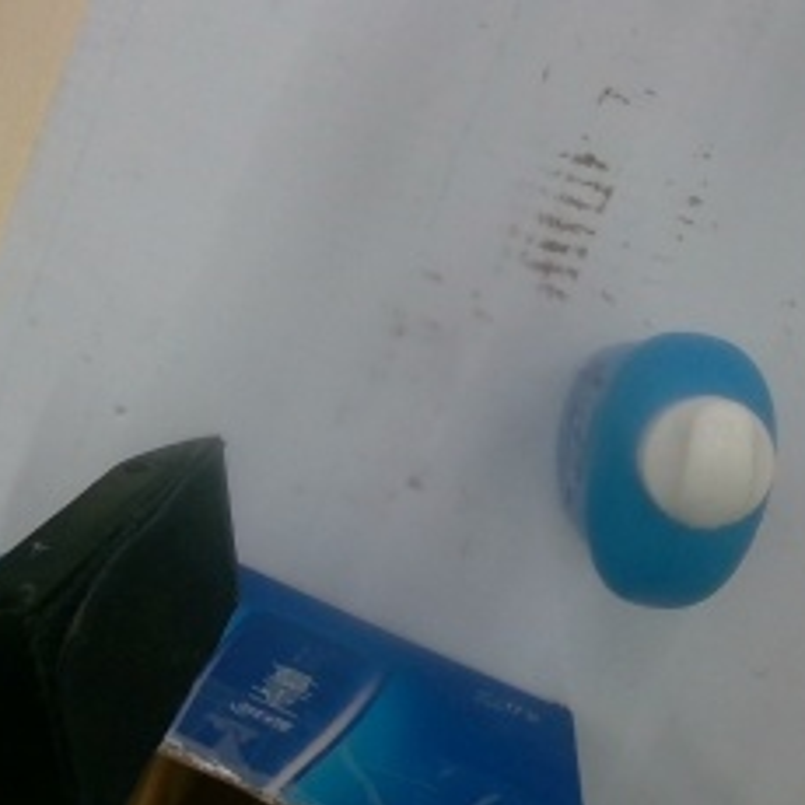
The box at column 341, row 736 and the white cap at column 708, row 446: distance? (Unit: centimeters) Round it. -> Approximately 17 centimeters
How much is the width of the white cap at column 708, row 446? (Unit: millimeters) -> Approximately 32 millimeters
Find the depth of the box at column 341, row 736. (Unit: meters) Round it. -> Approximately 0.27 meters
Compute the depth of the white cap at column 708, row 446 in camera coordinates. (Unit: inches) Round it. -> Approximately 7 inches
